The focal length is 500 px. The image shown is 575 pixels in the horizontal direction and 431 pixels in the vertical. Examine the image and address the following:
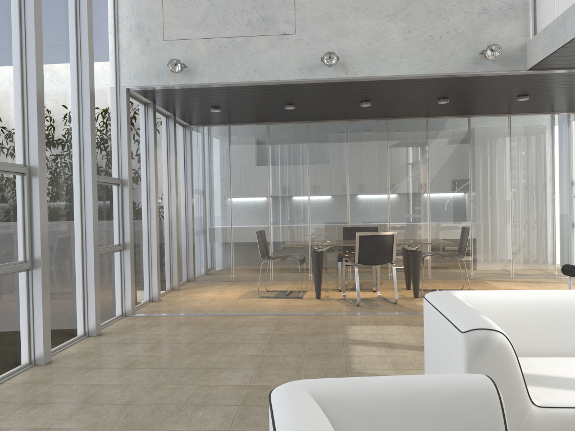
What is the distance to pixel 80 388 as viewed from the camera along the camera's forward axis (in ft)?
11.5

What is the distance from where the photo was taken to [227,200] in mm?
8520

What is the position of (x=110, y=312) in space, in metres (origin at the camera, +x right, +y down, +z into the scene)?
(-1.97, 1.09, 5.56)

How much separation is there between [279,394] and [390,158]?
285 inches

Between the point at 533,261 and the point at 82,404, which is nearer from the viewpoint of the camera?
the point at 82,404

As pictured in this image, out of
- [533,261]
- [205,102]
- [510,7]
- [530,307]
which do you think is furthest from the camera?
[533,261]

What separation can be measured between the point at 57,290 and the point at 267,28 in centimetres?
357

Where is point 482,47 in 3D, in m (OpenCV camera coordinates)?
(2.15, -1.86, 5.50)

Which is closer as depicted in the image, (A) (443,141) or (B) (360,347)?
(B) (360,347)

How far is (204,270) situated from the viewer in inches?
339

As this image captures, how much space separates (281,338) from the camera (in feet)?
15.5

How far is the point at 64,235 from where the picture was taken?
4.62 metres

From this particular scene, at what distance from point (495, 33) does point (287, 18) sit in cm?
232

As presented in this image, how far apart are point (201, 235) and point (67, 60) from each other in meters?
4.33

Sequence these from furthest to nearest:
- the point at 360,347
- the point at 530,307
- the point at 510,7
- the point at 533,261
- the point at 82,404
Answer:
the point at 533,261, the point at 510,7, the point at 360,347, the point at 82,404, the point at 530,307

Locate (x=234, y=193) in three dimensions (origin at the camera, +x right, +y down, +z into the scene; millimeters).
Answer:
(-897, -379, 8506)

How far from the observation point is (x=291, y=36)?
223 inches

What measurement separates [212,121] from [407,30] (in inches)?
147

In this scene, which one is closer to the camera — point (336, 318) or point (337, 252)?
point (336, 318)

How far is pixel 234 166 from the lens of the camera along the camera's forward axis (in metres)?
8.50

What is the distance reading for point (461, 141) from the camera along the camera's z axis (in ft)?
26.9

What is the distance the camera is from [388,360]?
3991 mm

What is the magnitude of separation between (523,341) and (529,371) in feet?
1.02
